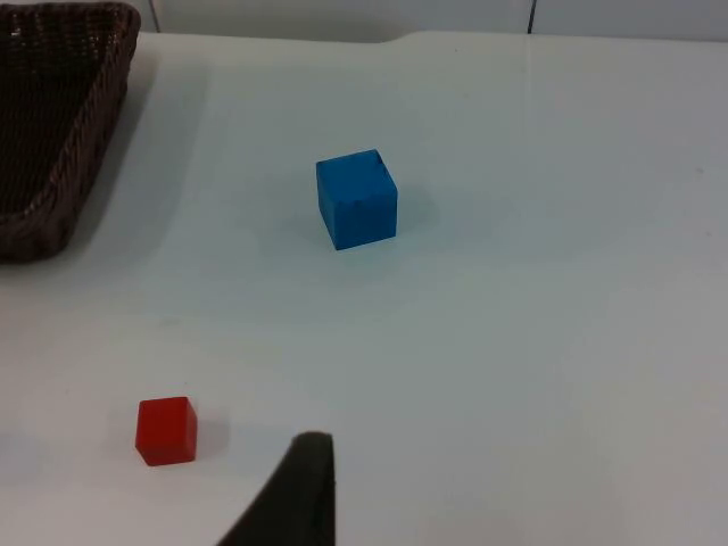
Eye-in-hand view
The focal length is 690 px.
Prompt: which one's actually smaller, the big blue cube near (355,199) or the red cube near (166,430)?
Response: the red cube

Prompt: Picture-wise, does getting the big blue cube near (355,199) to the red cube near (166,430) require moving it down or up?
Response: down

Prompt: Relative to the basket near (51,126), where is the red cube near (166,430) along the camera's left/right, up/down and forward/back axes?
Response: 165 mm to the right; 228 mm down; 226 mm back

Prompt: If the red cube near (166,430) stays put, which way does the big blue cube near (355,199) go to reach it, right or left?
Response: left

